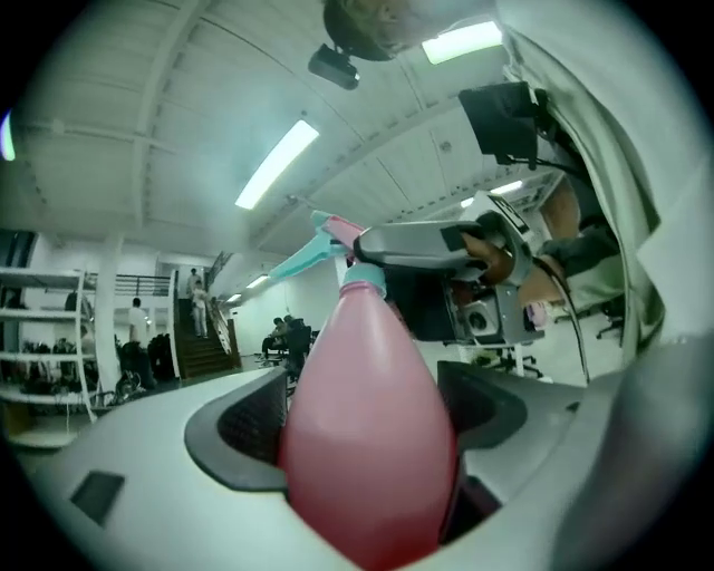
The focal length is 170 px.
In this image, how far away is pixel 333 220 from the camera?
13.6cm

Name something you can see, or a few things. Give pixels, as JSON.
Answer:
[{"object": "bottle", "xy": [367, 436]}]
